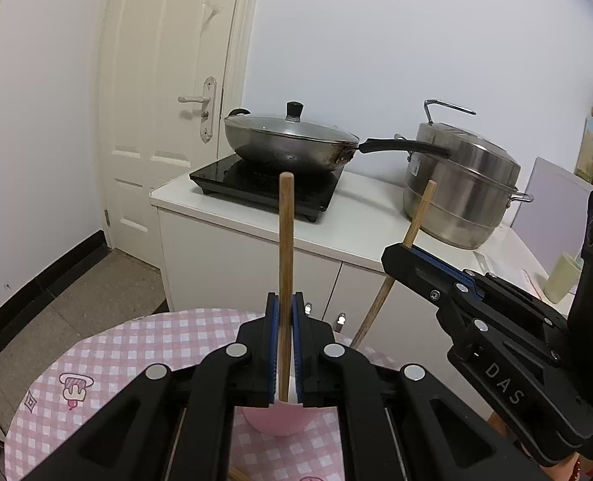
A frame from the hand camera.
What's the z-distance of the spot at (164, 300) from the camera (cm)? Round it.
About 118 centimetres.
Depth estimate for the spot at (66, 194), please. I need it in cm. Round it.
About 101 centimetres.
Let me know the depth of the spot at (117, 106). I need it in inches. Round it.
About 36 inches.
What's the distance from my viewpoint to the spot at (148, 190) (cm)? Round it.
About 111 centimetres.
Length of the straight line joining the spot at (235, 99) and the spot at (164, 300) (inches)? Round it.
About 40 inches.
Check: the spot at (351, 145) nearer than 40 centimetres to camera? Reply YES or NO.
NO.
